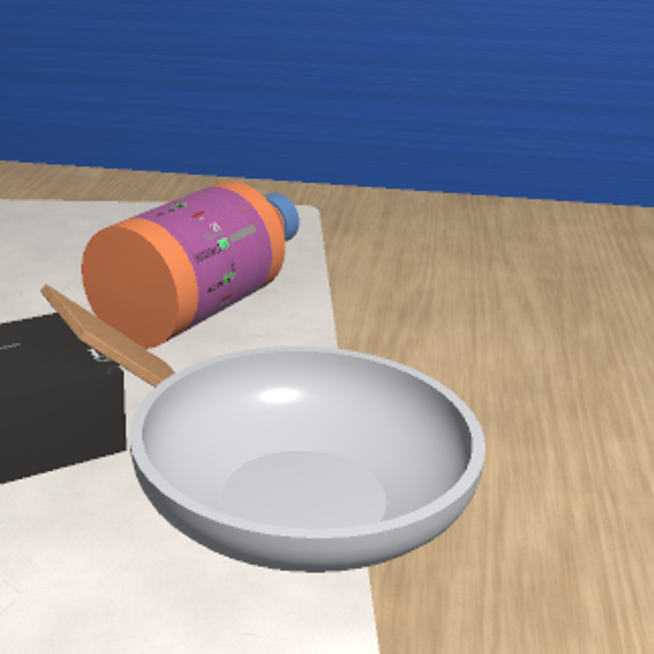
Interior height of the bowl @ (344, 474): 31 mm
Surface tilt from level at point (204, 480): 23°
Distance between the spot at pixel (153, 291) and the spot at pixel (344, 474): 140 mm
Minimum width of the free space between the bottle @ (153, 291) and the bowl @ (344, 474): 60 mm
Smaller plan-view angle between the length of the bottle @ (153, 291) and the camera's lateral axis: 58°
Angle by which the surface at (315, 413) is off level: 33°
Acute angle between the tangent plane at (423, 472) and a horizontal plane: 31°
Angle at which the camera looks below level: 26°
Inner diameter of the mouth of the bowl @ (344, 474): 122 mm
